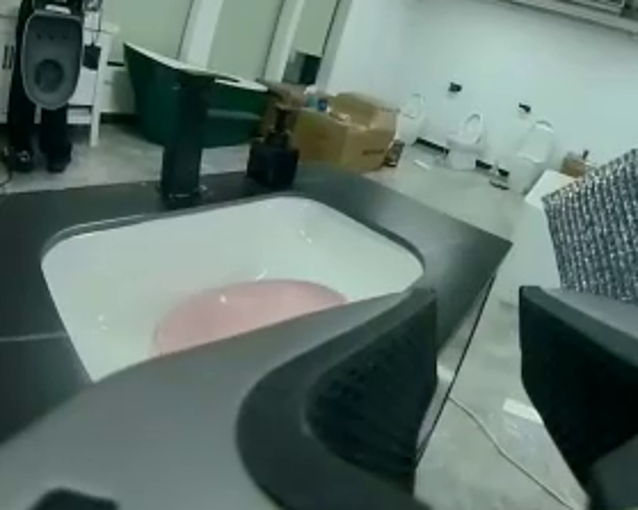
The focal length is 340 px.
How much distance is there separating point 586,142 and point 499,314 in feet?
10.23

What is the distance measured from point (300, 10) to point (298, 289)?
12.200 ft

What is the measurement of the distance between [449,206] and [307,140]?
4.440 feet

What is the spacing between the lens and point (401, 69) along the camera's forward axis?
4.51 meters

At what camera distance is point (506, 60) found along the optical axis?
345.7 cm

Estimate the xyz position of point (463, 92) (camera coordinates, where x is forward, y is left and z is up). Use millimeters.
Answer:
(4007, -1826, 2128)

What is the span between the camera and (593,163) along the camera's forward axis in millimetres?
3145

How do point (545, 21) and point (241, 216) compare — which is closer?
point (241, 216)

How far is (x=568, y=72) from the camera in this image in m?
2.98

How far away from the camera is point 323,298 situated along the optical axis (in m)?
0.45

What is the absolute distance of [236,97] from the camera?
261.0 centimetres

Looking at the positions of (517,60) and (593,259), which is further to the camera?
(517,60)

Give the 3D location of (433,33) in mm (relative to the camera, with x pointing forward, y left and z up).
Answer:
(4012, -1412, 3070)

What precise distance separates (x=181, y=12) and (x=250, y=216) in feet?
9.90

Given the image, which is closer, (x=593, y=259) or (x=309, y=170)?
(x=593, y=259)

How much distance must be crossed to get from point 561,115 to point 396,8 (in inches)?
111.28

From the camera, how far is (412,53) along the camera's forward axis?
4.32 meters

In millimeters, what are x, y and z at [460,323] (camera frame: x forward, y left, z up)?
(424, -166, -93)

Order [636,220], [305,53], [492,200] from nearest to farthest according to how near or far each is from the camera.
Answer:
[636,220] → [492,200] → [305,53]

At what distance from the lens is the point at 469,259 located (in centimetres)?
55.8

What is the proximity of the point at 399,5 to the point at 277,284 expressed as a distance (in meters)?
5.02

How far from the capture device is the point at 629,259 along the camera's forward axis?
0.409ft

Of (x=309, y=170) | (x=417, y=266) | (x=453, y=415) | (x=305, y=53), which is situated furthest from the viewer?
(x=305, y=53)
